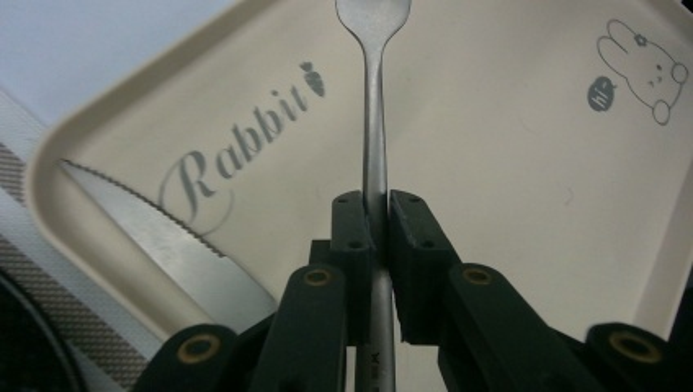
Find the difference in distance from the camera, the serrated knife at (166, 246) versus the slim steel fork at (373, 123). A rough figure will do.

39 millimetres

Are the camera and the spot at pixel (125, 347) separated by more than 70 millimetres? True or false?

true

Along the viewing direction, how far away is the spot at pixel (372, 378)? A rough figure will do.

83 millimetres

